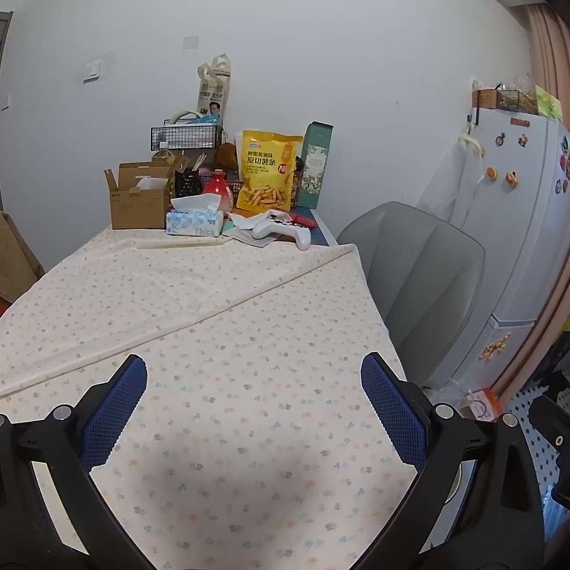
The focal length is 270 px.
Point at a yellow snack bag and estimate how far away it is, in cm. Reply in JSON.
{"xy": [268, 176], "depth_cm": 86.0}
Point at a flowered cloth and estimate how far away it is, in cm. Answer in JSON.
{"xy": [209, 333], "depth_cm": 39.1}
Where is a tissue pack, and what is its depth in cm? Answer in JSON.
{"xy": [194, 219], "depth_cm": 65.2}
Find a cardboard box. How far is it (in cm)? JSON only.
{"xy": [139, 197], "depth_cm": 65.5}
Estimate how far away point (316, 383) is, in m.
0.327
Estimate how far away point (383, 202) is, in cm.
108.7
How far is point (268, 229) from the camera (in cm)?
69.8
